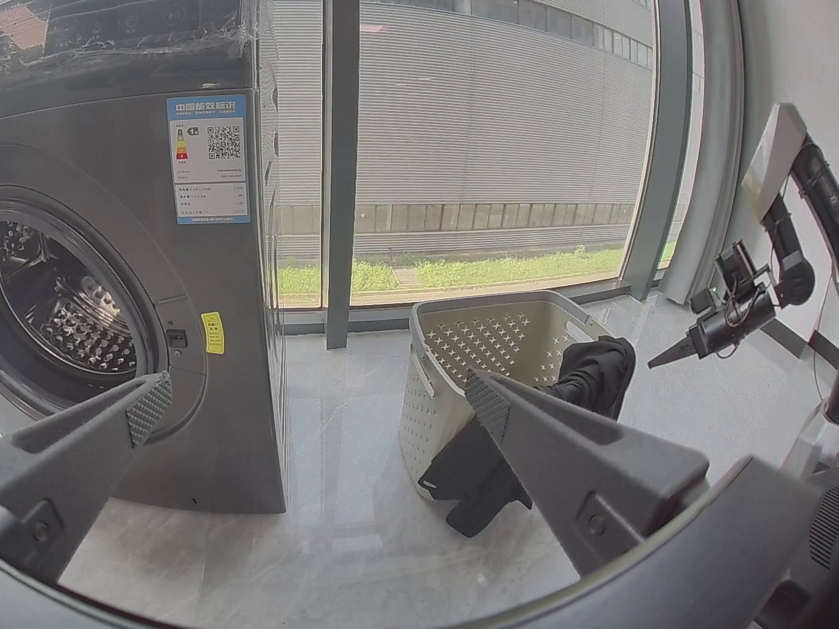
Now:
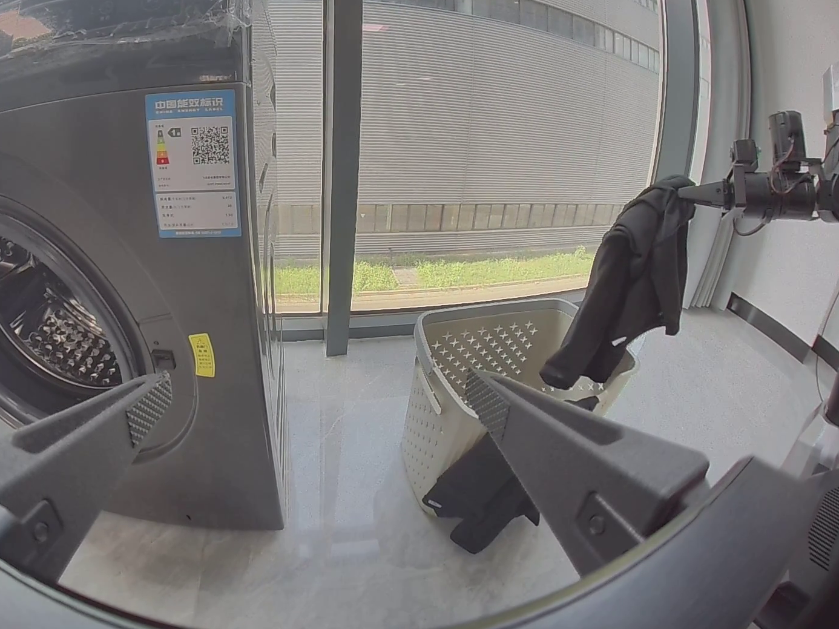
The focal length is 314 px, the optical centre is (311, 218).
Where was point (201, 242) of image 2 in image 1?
[214, 229]
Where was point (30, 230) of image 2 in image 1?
[55, 220]
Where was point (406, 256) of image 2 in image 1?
[405, 252]
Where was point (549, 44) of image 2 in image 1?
[544, 46]
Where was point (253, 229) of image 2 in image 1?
[260, 220]
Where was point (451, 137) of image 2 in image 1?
[449, 137]
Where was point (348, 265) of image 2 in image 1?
[348, 262]
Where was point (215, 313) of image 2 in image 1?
[226, 294]
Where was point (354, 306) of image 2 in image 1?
[353, 302]
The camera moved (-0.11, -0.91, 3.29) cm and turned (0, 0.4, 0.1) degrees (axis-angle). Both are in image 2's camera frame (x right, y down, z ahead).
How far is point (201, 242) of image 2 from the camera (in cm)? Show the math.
Match in image 1: (214, 229)
Lens distortion: small
With the camera's turn undone = (214, 229) rotated by (0, -0.4, -0.1) degrees = (212, 229)
Parallax in y = 229 - 242 = -13 px
Pixels from centre = 229 - 218 = 11 px
Depth = (focal length * move down - pixels from centre * move ahead) / parallax = (314 * (-0.91) - 11 * 3.29) / (-13) = (-285.74 - 36.19) / (-13) = -321.93 / (-13) = 24.8 cm
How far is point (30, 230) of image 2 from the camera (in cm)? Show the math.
Match in image 1: (55, 220)
Lens distortion: too large to triangulate
Estimated depth: about 23.6 cm
